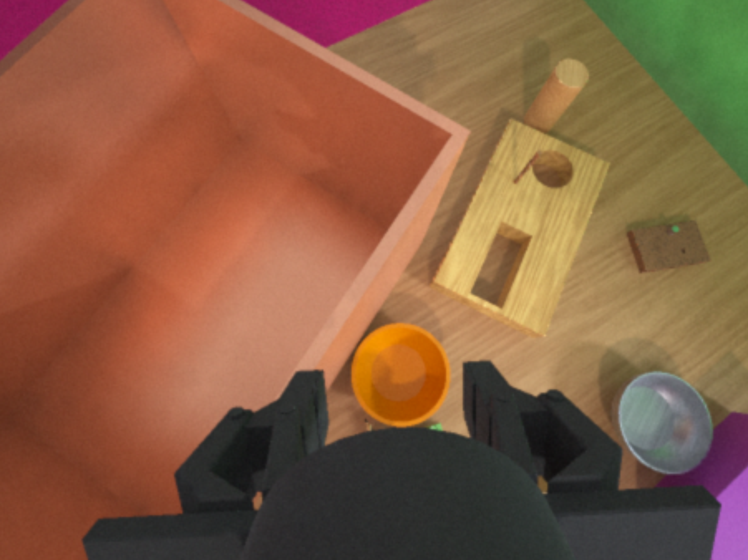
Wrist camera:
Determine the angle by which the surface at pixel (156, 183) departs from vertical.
roughly 0 deg
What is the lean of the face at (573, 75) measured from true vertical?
roughly 90 deg
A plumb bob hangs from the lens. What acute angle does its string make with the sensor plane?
roughly 78 deg
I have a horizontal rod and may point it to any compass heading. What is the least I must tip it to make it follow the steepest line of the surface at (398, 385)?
roughly 0 deg
